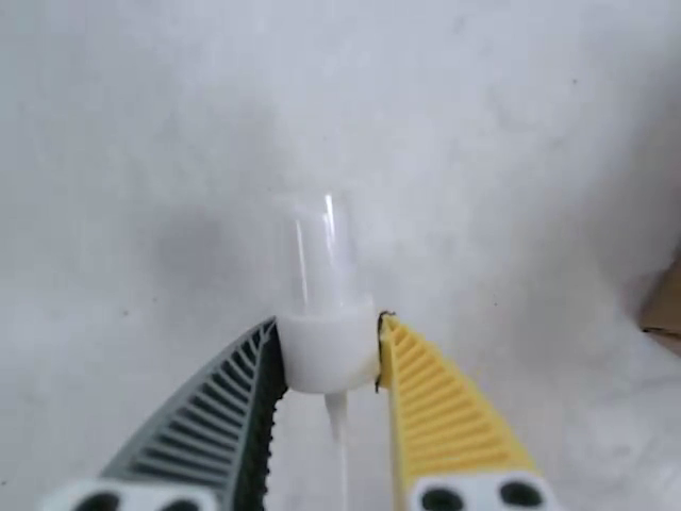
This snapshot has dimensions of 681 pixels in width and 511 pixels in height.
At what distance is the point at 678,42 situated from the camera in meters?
0.160

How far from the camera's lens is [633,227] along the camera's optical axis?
158 mm

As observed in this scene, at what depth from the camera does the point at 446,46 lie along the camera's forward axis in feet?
0.487

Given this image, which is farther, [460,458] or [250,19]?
[250,19]

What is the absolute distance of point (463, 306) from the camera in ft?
0.495

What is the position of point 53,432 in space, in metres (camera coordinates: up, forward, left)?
(-0.049, 0.135, 0.081)

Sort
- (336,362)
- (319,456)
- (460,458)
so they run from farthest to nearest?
(319,456) → (336,362) → (460,458)

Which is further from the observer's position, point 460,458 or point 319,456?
point 319,456

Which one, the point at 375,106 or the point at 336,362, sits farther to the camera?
the point at 375,106

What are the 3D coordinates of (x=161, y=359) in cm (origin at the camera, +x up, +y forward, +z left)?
(-2.9, 13.9, 5.2)

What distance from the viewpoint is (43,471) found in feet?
0.443

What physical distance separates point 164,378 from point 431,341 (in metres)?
0.080

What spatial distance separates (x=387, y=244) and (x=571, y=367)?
0.073m

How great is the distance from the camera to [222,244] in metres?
0.140

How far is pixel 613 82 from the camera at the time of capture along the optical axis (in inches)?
6.16

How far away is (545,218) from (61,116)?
0.482ft

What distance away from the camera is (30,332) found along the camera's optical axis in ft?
0.439

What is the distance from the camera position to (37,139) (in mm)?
133

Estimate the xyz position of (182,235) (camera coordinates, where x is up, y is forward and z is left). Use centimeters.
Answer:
(0.6, 13.9, 4.6)

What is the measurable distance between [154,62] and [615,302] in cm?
16.0

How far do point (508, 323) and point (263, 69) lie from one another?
10.8cm

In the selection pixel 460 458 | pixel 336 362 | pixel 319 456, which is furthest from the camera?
pixel 319 456

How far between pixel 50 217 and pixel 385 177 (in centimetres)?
9.6
